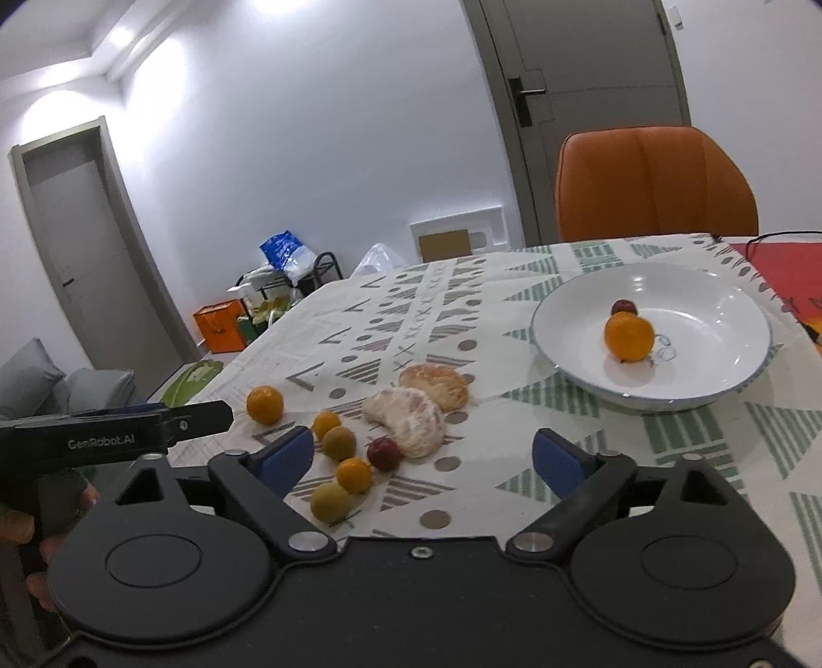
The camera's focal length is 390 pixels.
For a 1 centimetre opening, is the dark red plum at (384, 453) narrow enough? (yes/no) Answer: No.
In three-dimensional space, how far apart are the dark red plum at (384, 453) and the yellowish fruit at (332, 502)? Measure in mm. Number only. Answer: 52
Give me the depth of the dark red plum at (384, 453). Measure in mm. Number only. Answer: 263
